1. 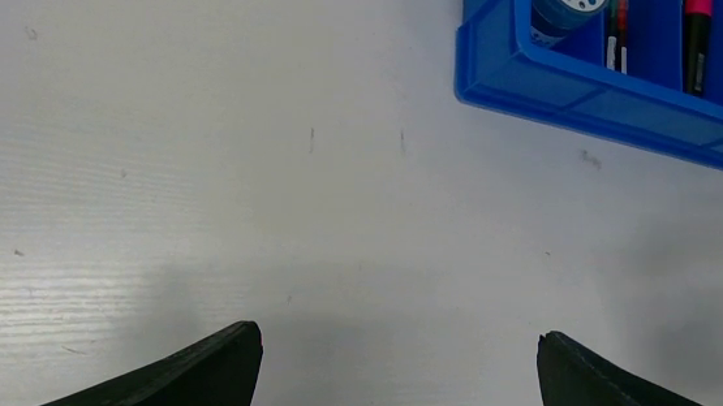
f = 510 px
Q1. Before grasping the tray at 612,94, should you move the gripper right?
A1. yes

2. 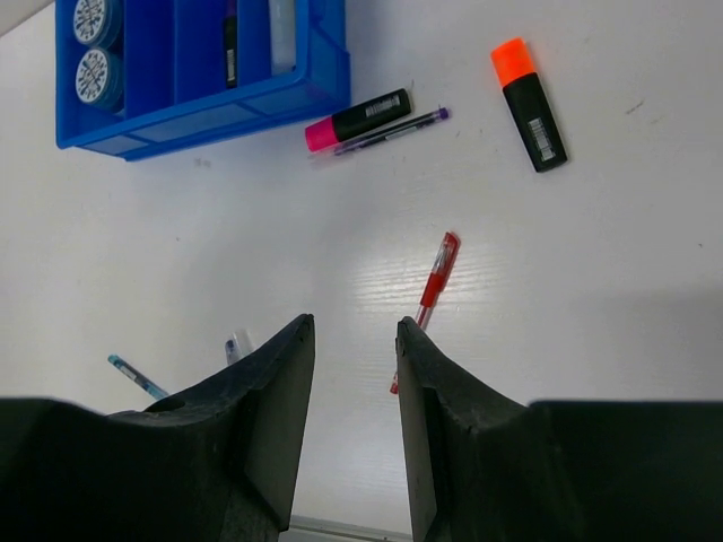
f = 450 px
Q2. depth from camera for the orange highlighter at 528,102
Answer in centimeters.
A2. 33.6 cm

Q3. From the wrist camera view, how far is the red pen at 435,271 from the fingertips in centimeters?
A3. 23.4 cm

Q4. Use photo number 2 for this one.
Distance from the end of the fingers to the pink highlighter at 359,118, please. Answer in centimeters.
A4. 29.6 cm

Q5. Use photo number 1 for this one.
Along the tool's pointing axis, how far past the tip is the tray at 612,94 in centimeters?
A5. 24.8 cm

